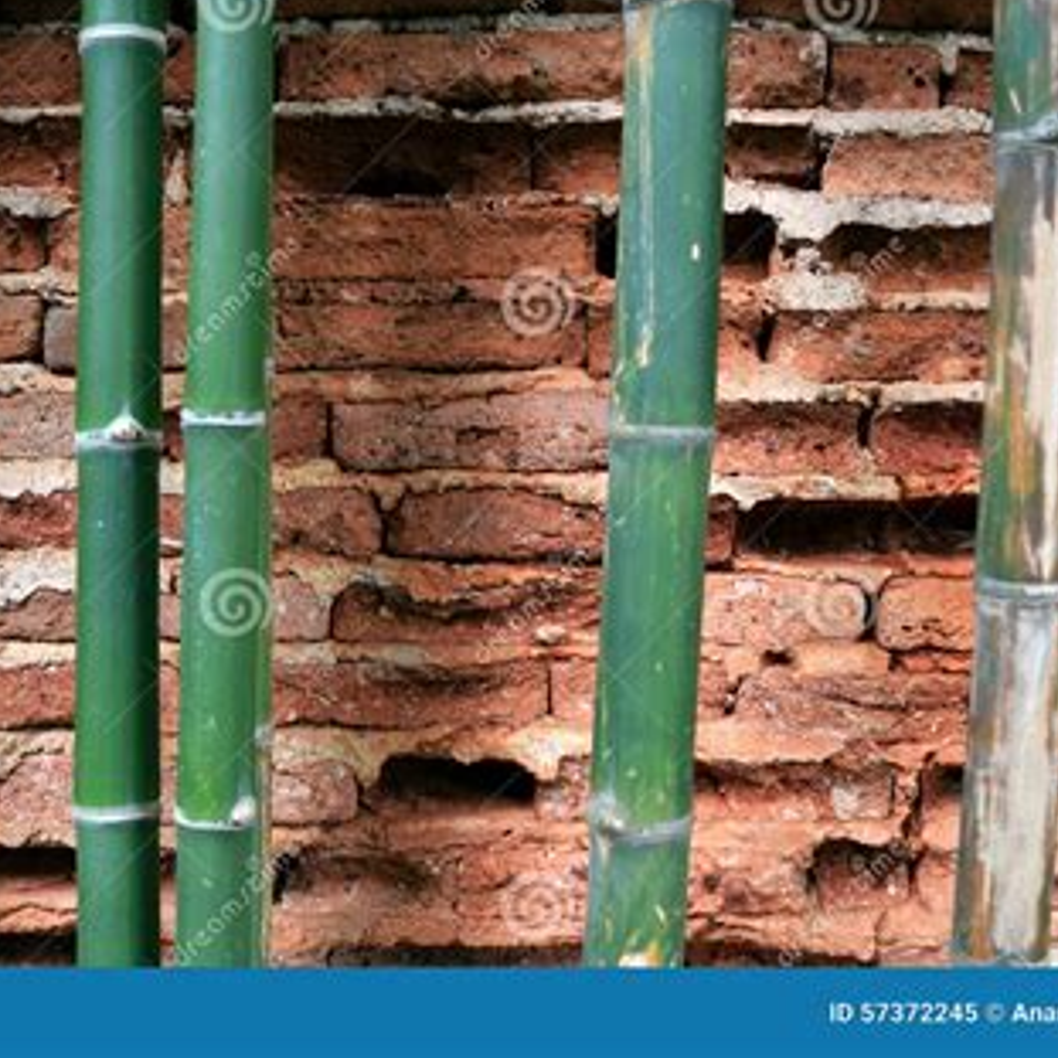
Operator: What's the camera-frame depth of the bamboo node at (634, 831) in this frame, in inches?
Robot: about 61.5 inches
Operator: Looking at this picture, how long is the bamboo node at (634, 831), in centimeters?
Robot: about 7.0 centimeters
